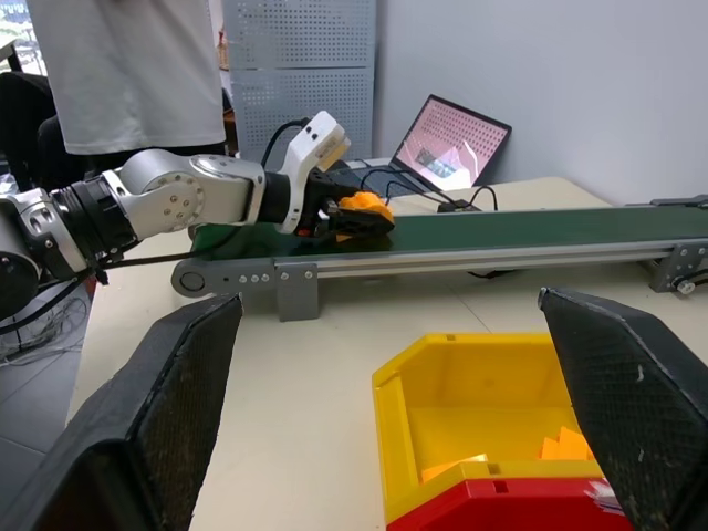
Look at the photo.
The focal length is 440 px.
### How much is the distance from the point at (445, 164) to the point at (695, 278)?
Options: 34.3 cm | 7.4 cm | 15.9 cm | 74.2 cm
74.2 cm

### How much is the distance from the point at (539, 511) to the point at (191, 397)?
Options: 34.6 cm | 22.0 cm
22.0 cm

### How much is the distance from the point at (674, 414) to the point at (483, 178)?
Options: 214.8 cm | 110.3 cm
110.3 cm

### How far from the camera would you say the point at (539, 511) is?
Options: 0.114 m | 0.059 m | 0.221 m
0.221 m

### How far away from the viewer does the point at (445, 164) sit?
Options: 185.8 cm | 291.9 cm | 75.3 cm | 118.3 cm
118.3 cm

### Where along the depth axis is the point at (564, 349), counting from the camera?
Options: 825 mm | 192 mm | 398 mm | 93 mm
93 mm

